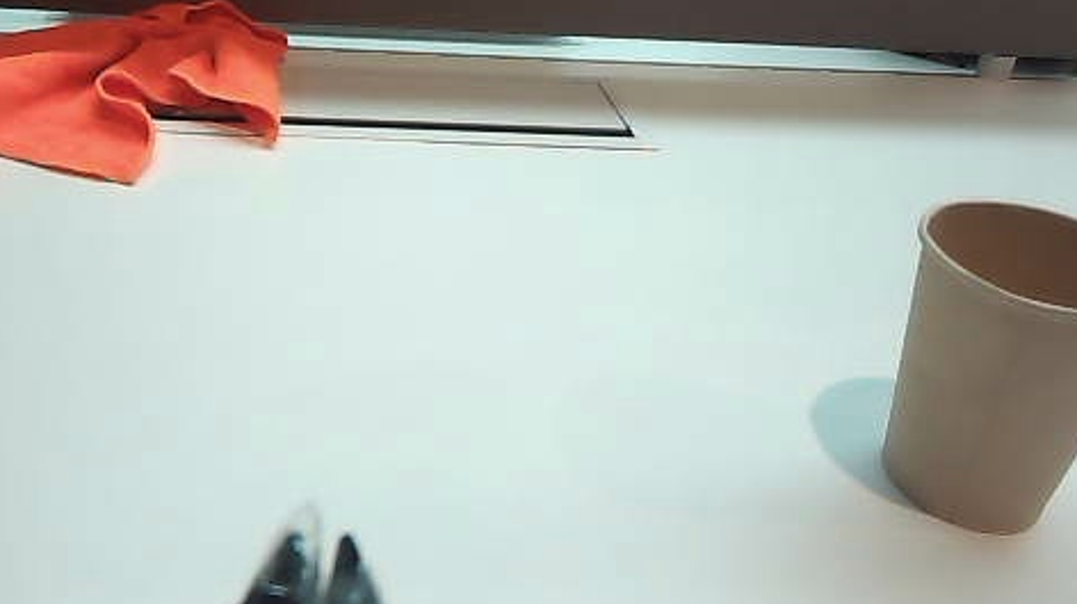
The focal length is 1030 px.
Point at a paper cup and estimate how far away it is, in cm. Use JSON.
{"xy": [1014, 365], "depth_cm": 31.0}
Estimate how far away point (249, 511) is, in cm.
32.5
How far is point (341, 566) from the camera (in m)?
0.308
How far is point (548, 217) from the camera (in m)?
0.520
